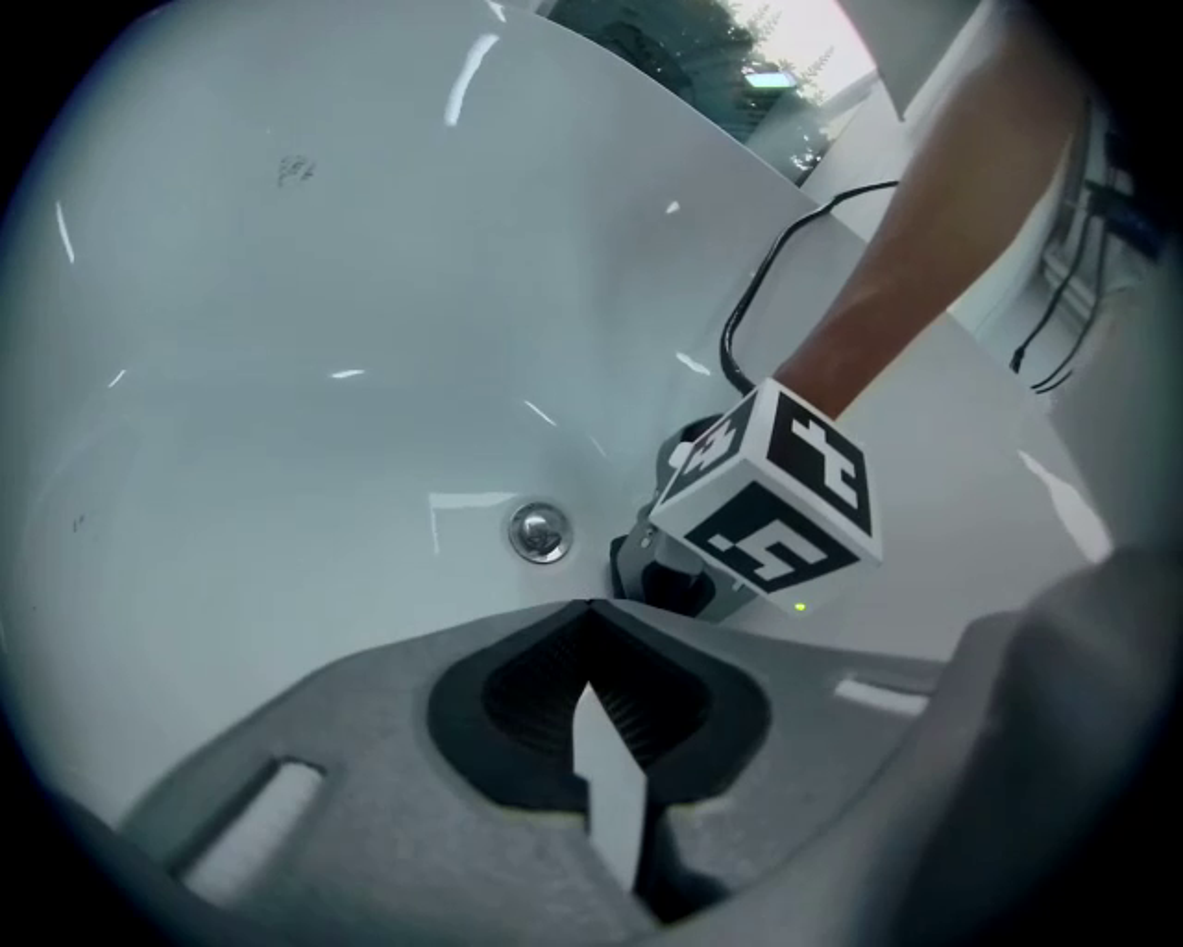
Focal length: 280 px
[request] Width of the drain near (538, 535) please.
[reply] That'd be about 6.6 cm.
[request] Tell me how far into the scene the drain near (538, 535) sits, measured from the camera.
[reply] The drain near (538, 535) sits about 28.3 cm away.
